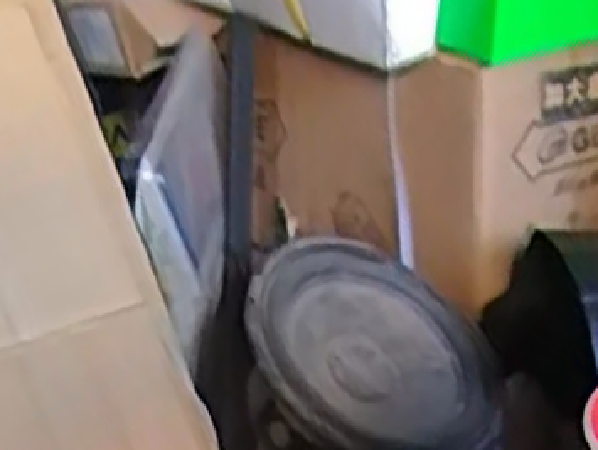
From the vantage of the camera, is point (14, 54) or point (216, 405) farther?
point (216, 405)

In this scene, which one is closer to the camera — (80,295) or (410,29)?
(80,295)

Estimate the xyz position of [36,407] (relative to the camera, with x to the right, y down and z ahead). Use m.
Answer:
(-0.140, 0.097, 0.619)

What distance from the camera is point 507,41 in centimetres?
85.8

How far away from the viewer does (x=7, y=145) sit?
66.4cm

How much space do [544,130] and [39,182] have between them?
0.417 metres

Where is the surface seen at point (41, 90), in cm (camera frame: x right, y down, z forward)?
(-14.7, -7.7, 67.3)

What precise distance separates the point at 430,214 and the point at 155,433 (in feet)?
1.197

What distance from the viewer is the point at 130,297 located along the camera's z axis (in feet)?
2.162

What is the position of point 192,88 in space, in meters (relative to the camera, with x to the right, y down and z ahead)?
(-0.086, -0.110, 0.951)

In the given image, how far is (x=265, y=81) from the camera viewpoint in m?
1.040

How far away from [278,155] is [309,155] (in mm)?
39

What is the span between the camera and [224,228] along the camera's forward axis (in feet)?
3.039

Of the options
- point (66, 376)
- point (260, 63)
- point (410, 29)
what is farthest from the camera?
point (260, 63)

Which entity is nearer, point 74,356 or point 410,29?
point 74,356

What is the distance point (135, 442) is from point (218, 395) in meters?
0.299

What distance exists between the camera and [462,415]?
840 mm

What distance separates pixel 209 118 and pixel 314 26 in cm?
11.7

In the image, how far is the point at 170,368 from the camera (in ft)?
2.111

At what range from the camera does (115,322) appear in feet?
2.134

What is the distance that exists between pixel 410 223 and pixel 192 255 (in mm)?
186

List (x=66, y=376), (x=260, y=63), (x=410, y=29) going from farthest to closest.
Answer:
(x=260, y=63) → (x=410, y=29) → (x=66, y=376)

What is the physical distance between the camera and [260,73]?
1.032 metres
